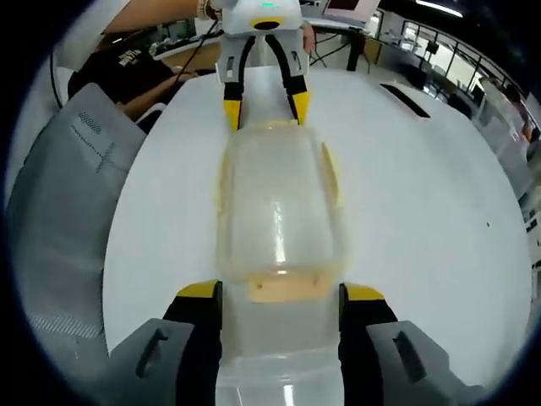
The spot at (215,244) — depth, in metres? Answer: That's 0.147 metres.
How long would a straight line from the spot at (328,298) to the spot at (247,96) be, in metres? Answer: 0.315 metres
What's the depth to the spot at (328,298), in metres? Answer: 0.124 metres, roughly.
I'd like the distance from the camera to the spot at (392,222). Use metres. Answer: Close to 0.155 metres.
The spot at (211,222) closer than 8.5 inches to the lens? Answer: yes
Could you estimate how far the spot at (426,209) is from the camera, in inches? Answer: I'd estimate 6.3 inches.
